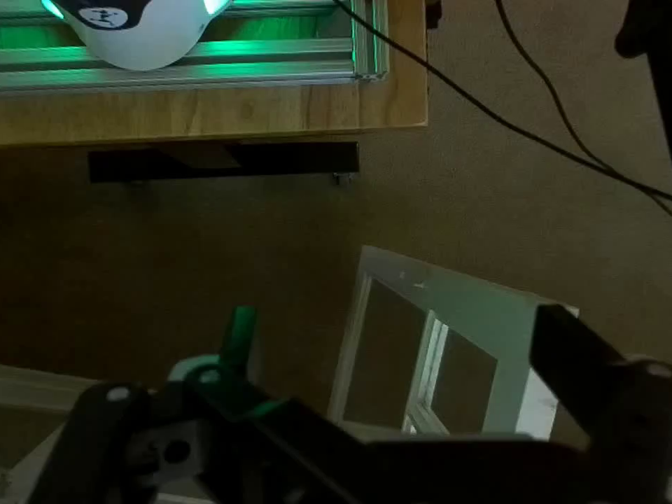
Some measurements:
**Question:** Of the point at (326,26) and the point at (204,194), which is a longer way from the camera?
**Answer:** the point at (204,194)

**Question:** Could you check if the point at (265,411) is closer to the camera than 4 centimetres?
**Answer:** no

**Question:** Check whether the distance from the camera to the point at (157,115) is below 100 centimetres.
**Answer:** yes

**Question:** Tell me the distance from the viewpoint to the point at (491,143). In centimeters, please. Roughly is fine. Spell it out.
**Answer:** one hundred thirty centimetres

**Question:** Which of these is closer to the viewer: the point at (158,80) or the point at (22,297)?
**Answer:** the point at (158,80)

